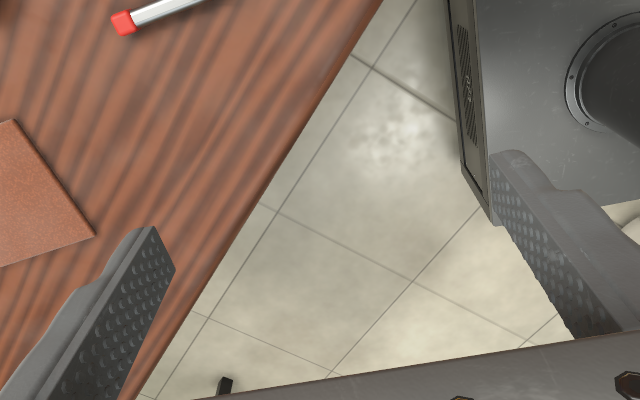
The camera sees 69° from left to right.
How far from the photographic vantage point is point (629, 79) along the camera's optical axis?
63.5cm

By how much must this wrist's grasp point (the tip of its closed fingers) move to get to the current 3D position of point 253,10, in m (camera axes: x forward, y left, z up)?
(0.150, 0.044, 0.130)

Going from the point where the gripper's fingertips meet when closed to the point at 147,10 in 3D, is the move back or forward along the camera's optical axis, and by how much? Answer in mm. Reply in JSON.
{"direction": "forward", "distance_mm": 140}

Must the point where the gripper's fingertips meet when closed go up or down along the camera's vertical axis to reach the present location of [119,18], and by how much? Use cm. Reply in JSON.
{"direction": "up", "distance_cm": 12.1}

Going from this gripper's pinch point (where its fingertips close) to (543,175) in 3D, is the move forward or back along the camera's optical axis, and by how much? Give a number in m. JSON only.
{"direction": "back", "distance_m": 0.030}

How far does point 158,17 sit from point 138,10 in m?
0.013

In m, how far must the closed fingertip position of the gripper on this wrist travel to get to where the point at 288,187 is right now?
1.054

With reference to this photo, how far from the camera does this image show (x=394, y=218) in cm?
124.7

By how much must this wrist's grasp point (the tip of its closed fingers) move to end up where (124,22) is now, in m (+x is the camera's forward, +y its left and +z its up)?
(0.141, 0.125, 0.119)

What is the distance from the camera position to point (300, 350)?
149.6 centimetres

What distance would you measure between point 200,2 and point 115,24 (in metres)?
0.057

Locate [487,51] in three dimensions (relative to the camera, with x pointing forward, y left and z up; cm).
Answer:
(74.2, -26.9, 23.9)

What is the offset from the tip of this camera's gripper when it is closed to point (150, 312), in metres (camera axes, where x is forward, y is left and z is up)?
(-0.013, 0.052, -0.029)

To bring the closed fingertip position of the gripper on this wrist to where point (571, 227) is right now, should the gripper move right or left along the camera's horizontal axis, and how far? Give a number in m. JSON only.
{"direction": "right", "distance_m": 0.055}

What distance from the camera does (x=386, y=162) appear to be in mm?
1167

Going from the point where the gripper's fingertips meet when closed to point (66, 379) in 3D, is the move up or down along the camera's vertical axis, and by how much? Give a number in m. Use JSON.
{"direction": "down", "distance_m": 0.035}

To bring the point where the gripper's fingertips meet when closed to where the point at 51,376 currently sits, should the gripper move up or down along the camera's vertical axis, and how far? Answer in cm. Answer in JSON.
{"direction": "down", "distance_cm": 3.4}

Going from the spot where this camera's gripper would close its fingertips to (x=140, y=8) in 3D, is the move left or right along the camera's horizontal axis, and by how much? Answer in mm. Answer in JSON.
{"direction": "left", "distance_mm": 115}

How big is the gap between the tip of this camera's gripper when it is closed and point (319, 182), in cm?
104.3
